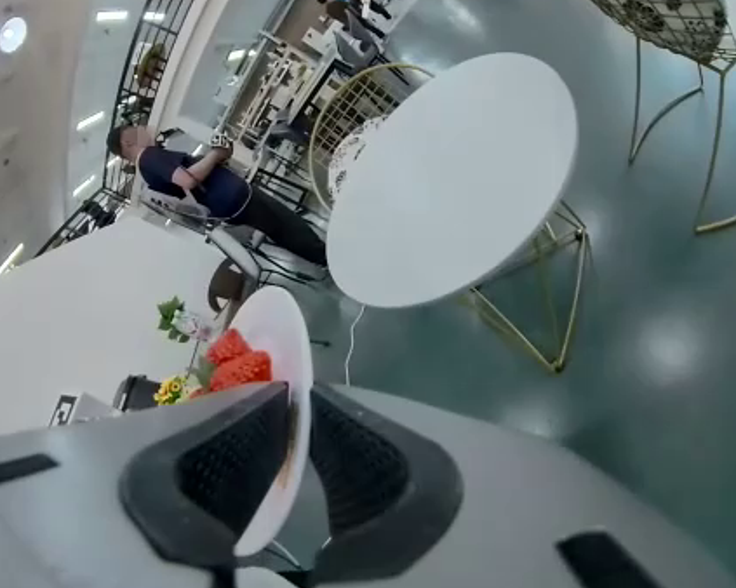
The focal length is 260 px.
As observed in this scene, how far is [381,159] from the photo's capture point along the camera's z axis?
1.720ft

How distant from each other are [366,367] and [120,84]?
597.4 cm

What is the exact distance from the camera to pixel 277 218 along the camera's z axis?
54.15 inches

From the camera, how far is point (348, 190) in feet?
1.90

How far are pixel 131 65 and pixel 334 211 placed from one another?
5645 millimetres

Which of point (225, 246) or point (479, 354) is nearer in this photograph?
point (479, 354)

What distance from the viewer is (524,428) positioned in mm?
729

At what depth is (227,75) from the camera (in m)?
3.21

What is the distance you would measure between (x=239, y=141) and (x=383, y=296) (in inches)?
194.27

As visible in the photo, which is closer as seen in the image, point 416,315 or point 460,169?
point 460,169

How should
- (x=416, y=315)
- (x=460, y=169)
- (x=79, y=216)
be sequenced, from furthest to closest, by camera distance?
(x=79, y=216)
(x=416, y=315)
(x=460, y=169)

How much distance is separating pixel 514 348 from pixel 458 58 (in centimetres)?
233.3

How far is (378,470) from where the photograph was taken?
0.250 ft

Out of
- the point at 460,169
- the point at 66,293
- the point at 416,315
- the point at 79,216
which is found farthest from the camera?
the point at 79,216

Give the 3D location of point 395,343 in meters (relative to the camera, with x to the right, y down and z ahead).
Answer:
(0.129, 0.225, 1.228)

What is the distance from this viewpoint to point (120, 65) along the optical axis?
2.19m

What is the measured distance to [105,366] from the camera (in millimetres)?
1634

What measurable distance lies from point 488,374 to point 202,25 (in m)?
5.33

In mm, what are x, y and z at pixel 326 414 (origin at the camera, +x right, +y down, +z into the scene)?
(-14, 46, 97)

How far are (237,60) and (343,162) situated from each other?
4.93 m

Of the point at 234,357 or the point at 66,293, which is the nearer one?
the point at 234,357

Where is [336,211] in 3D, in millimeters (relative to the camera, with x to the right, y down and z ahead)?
(-68, -191, 589)

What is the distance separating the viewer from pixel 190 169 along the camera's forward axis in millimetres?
983
